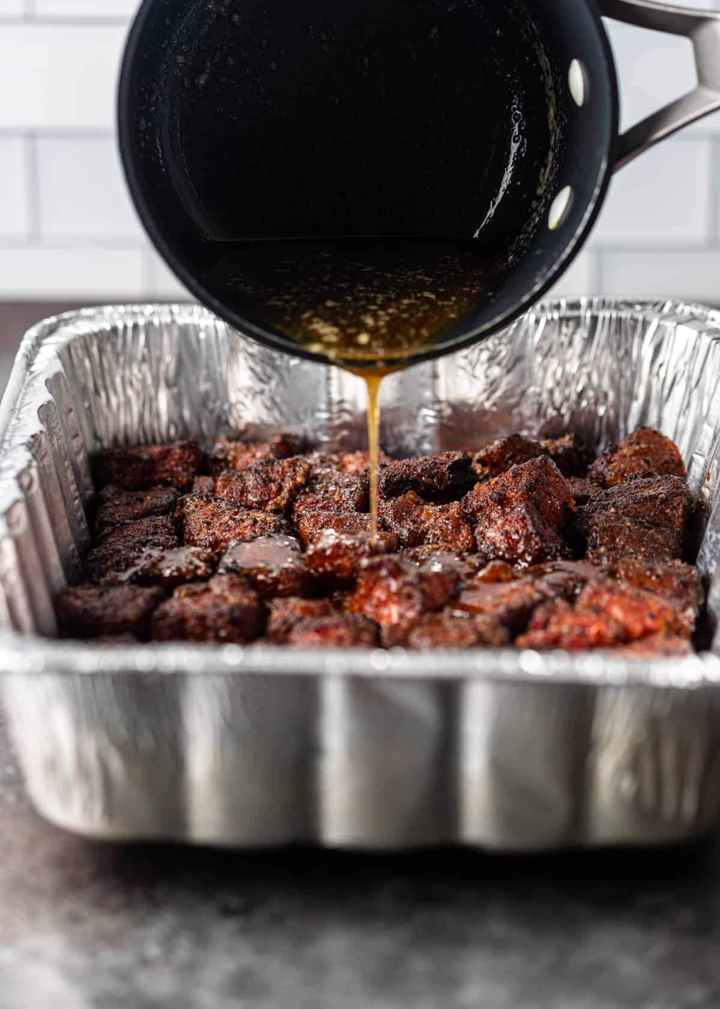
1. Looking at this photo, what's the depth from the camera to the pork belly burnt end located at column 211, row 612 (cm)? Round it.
Maybe 63 cm.
